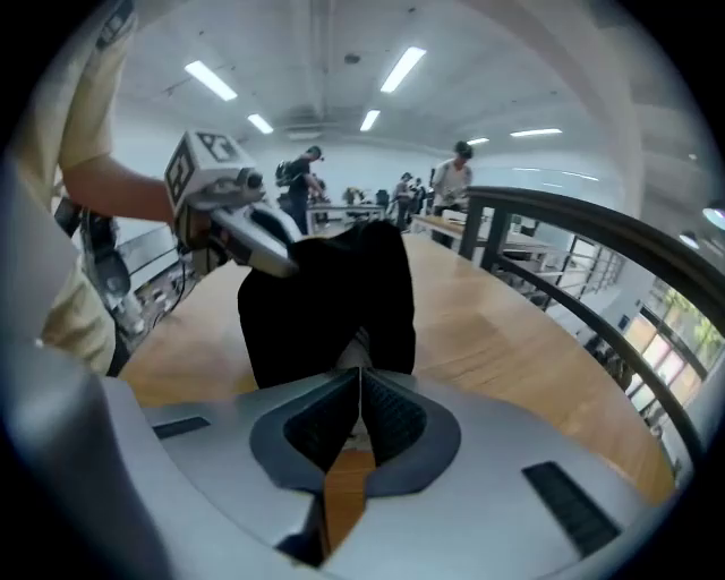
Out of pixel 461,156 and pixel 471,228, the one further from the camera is pixel 461,156.
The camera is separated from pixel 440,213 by 1.9 meters.
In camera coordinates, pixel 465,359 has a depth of 0.2 meters.
